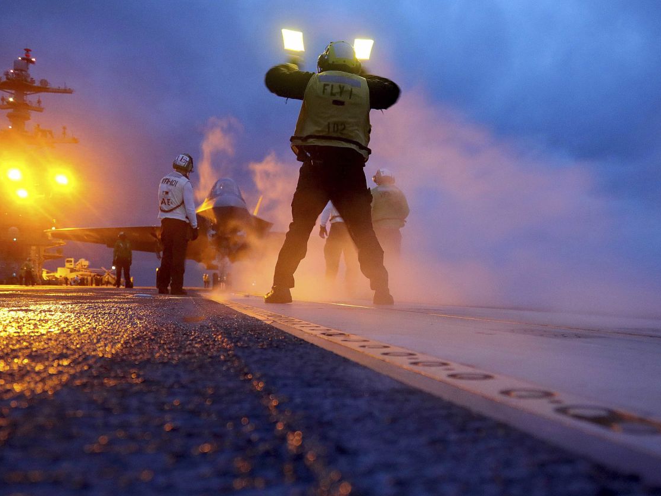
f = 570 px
What's the z-distance of the dark trousers at column 348, row 203 from the camera? Answer: approx. 13.5 feet
Determine whether the spot at pixel column 346, row 130 is positioned farther from the camera than the spot at pixel column 177, row 208. Yes or no? Answer: no
In this picture, how far from the camera is the crouching deck crewman? Answer: approx. 13.1 feet
please estimate depth for the spot at pixel column 317, row 169 Answer: approx. 13.2 feet
